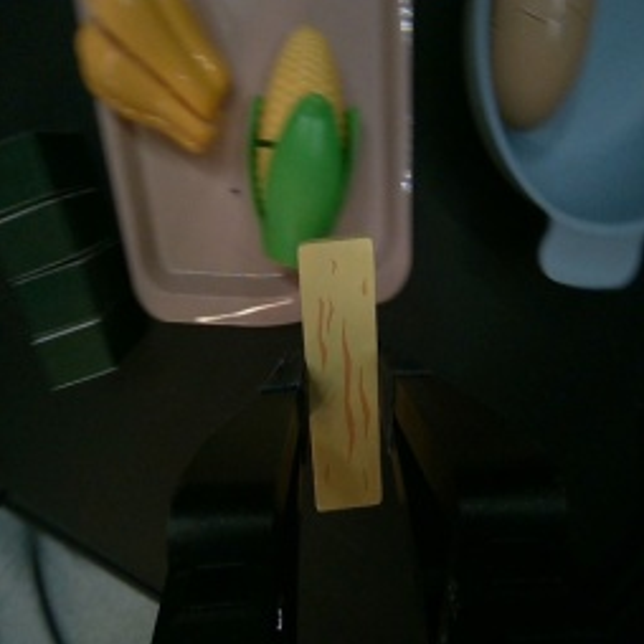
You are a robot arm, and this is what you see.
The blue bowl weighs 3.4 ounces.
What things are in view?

A toy corn cob, a yellow-orange toy food item, a pinkish tray, a blue bowl with a brown rounded object, a streaked yellow block, a dark green segmented object and a black gripper.

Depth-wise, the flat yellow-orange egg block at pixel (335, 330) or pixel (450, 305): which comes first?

flat yellow-orange egg block at pixel (335, 330)

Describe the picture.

A black gripper holds a flat yellow block with orange streaks near a pinkish tray of toy food, with a blue bowl to the right on a dark surface.

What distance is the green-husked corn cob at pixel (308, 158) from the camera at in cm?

17

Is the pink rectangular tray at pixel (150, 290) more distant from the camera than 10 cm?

yes

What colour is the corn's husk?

Bright green

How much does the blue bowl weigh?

The blue bowl weighs 3.4 ounces.

